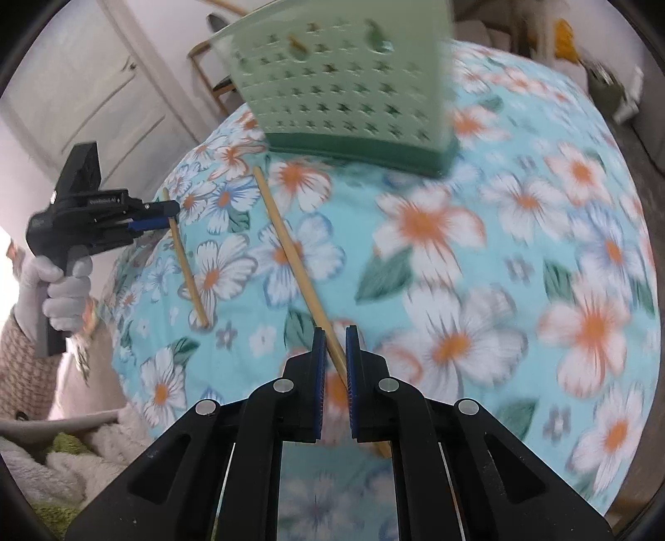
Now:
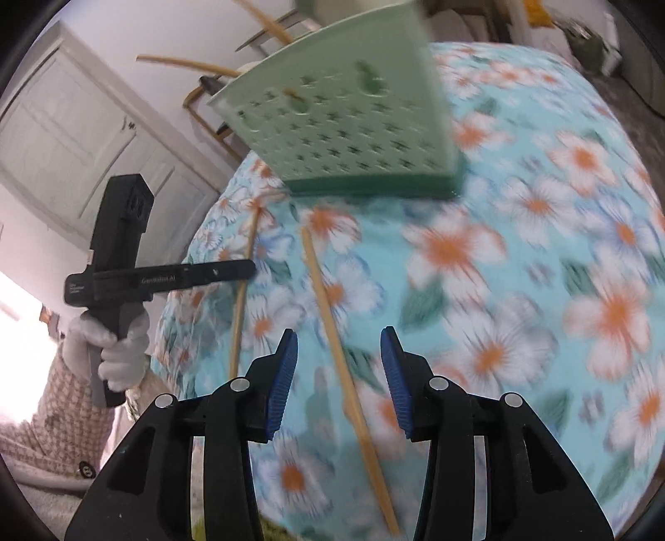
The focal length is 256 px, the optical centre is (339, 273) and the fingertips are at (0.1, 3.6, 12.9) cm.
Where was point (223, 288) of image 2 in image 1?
[180, 233]
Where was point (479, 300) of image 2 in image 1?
[449, 283]
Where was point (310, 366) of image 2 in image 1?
[252, 324]
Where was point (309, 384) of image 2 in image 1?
[247, 344]
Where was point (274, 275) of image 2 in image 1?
[232, 224]
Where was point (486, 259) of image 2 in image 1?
[462, 242]
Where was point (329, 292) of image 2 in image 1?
[286, 248]
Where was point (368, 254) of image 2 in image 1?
[336, 216]
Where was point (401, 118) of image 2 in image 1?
[401, 81]
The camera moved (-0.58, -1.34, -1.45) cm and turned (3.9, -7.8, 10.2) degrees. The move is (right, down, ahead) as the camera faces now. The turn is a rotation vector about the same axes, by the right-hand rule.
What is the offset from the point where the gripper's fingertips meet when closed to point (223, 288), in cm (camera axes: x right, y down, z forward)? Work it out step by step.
In image 1: (180, 233)
Lens distortion: too large to triangulate
Depth: about 23.5 cm
Right of the camera: about -11.5 cm
Down from the camera: about 1.4 cm
Offset = (right, down, depth) - fingertips = (-11.5, 1.4, 23.5) - (0.1, 3.6, 12.9) = (-11.6, -2.2, 10.6) cm
If I closed now, would that point be between the fingertips? no
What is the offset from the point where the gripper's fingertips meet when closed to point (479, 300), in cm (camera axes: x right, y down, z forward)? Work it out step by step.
In image 1: (449, 283)
Lens distortion: too large to triangulate
Depth: about 12.5 cm
Right of the camera: about 7.6 cm
Down from the camera: about 1.5 cm
Offset = (right, down, depth) - fingertips = (7.6, 1.5, 12.5) - (0.1, 3.6, 12.9) = (7.5, -2.1, -0.4) cm
If I closed now, would that point be between the fingertips? no
